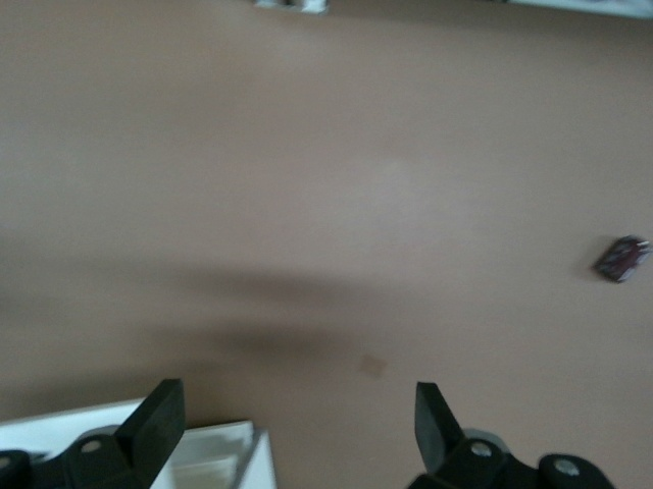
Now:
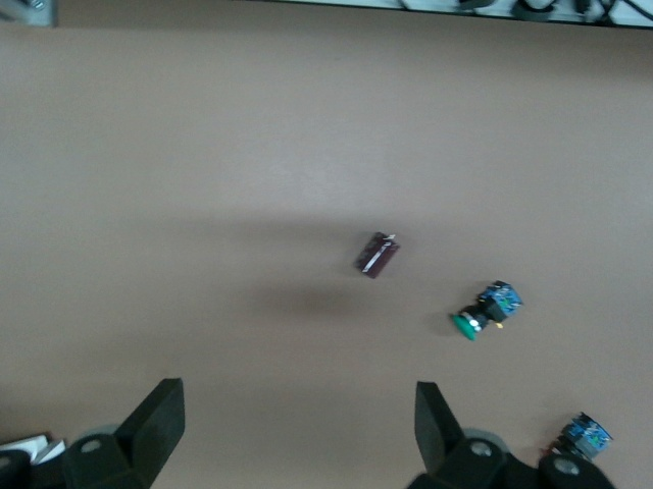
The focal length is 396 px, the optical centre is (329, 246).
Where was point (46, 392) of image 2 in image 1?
[253, 377]
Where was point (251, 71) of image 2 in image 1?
[508, 69]
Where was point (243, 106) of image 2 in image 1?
[496, 101]
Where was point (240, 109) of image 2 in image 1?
[493, 104]
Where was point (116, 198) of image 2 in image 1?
[359, 180]
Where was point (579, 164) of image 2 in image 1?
out of view
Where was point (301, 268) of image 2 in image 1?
[538, 267]
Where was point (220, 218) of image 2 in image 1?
[462, 209]
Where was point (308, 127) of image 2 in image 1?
[559, 127]
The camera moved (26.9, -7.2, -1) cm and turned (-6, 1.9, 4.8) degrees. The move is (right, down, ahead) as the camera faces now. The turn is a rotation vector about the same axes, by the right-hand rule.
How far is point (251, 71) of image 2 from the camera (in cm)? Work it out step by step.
Same point in image 1: (508, 69)
Lens distortion: small
Corrected for the turn = (508, 69) rotated by (6, -1.9, -4.8) degrees = (484, 5)
Disparity in x = 484 − 251 = 233 px
Pixels from centre = 484 − 329 = 155 px
Depth = (focal length × move right − pixels from centre × move ahead) / disparity = (396 × 26.9 − 155 × (-1)) / 233 = (10652.4 − (-155)) / 233 = 10807.4 / 233 = 46.4 cm
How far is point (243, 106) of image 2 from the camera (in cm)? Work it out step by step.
Same point in image 1: (496, 101)
Lens distortion: small
Corrected for the turn = (496, 101) rotated by (6, -1.9, -4.8) degrees = (473, 41)
Disparity in x = 473 − 243 = 230 px
Pixels from centre = 473 − 329 = 144 px
Depth = (focal length × move right − pixels from centre × move ahead) / disparity = (396 × 26.9 − 144 × (-1)) / 230 = (10652.4 − (-144)) / 230 = 10796.4 / 230 = 46.9 cm
